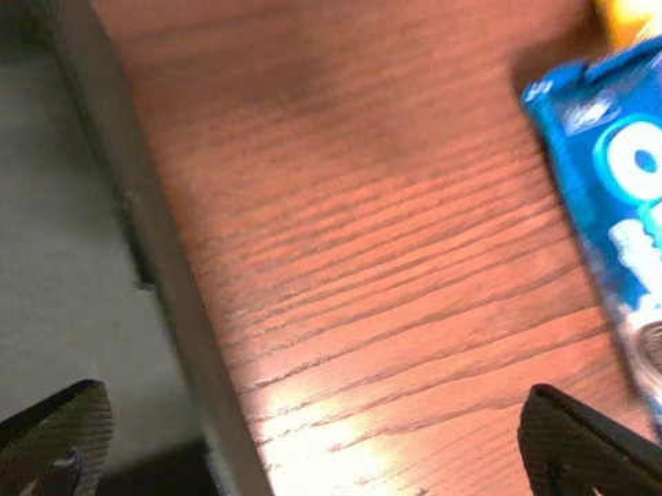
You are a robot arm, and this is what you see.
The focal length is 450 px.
Would you say the blue packet at (602, 105) is less than 9 cm from the gripper's fingertips?
=> No.
